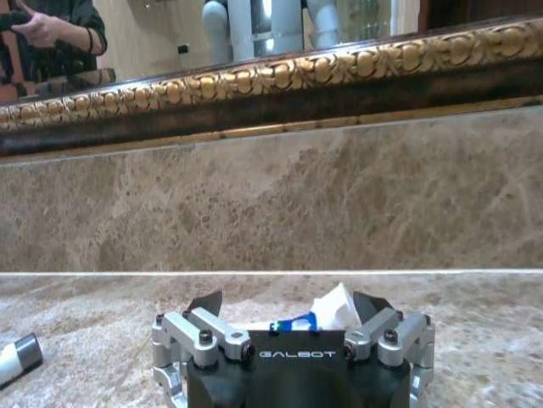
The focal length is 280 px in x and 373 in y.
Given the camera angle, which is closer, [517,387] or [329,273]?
[517,387]

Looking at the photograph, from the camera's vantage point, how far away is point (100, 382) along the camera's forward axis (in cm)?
22.7

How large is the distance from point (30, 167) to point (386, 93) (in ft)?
1.462

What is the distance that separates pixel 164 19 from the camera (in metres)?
2.521

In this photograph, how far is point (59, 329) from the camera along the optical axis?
291 millimetres

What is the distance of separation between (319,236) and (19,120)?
38.3 cm

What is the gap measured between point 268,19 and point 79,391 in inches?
39.80

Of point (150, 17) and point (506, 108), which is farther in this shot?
point (150, 17)

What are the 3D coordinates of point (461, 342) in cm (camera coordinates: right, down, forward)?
(14.7, 7.7, 21.7)

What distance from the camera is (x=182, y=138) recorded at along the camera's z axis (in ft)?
1.048

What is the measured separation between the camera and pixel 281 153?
0.300 m

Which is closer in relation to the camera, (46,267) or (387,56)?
(387,56)

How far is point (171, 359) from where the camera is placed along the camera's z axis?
154 millimetres

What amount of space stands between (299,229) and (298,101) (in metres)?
0.104

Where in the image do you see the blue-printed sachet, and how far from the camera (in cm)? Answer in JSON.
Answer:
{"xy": [332, 307], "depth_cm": 22.1}

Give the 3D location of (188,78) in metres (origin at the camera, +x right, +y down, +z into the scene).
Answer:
(-0.091, -0.105, 0.293)

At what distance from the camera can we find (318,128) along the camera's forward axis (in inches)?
11.36

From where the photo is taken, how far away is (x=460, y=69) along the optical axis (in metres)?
0.246
